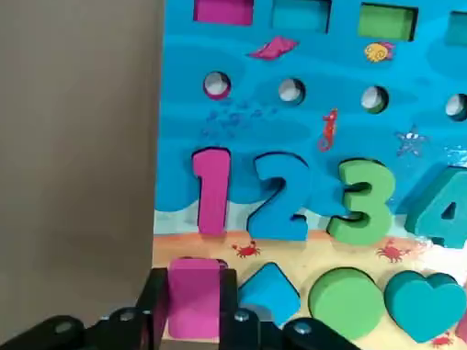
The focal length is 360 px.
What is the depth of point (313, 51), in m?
0.150
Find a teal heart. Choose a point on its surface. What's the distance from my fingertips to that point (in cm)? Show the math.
Where the fingertips would meet: at (195, 287), depth ≈ 15.6 cm
Teal heart: at (426, 305), depth ≈ 16.6 cm
Ahead = object depth - fingertip depth = 16.6 - 15.6 = 1.0 cm
Right of the fingertips ≈ 10.8 cm
Down from the fingertips ≈ 1.2 cm
Total distance = √(ahead² + right² + down²) = √(1.0² + 10.8² + 1.2²) = 10.9 cm
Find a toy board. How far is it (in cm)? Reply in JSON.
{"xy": [332, 148], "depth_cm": 15.7}
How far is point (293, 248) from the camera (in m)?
0.166
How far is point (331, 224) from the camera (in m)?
0.162
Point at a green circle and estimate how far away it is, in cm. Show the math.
Pixel: (346, 299)
Opposite edges: (317, 281), (379, 320)
Apparent span = √((379 - 317)² + (320 - 281)²) = 73 px
Physical span ≈ 3.5 cm
Depth = focal length · physical span / apparent span = 360 · 3.5 / 73 = 17.3 cm
